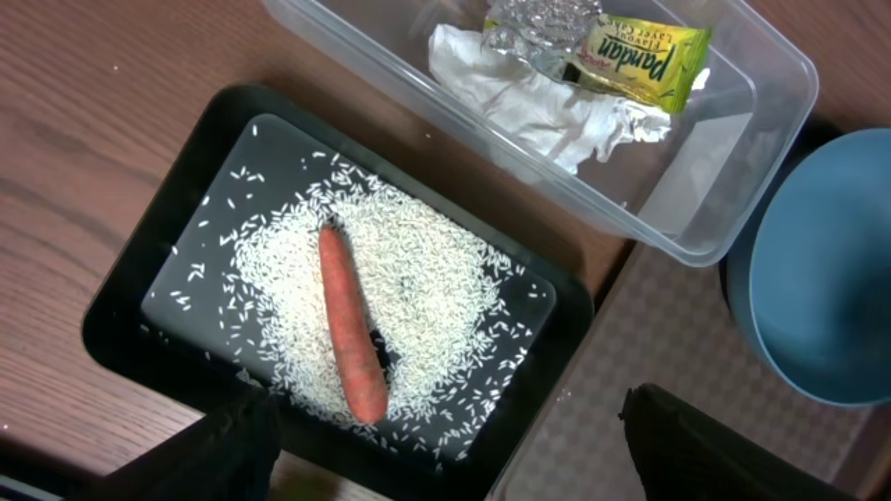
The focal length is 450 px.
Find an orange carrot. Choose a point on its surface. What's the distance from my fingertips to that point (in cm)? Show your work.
Where the fingertips would meet: at (443, 411), depth ≈ 9.5 cm
Orange carrot: at (364, 382), depth ≈ 29.3 cm
Ahead = object depth − fingertip depth = 29.3 − 9.5 = 19.8 cm
Right of the fingertips ≈ -5.4 cm
Down from the fingertips ≈ 5.1 cm
Total distance = √(ahead² + right² + down²) = √(19.8² + (-5.4)² + 5.1²) = 21.1 cm
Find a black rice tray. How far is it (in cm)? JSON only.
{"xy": [174, 319], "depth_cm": 29.6}
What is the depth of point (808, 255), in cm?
36.7
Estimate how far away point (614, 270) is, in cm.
34.6
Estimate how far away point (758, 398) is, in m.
0.375
